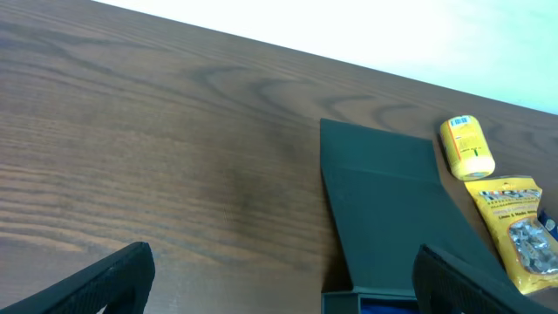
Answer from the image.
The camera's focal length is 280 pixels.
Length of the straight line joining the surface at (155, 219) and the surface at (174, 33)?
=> Looks like 0.287 m.
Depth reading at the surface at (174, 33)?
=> Depth: 0.433 m.
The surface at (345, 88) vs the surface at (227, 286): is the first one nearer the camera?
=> nope
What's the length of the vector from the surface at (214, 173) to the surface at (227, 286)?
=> Approximately 0.133 m.
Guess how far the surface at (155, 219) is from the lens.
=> Looks like 0.315 m.
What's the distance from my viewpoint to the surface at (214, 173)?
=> Roughly 0.355 m from the viewpoint.
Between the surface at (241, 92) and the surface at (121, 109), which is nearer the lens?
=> The surface at (121, 109) is the nearer one.
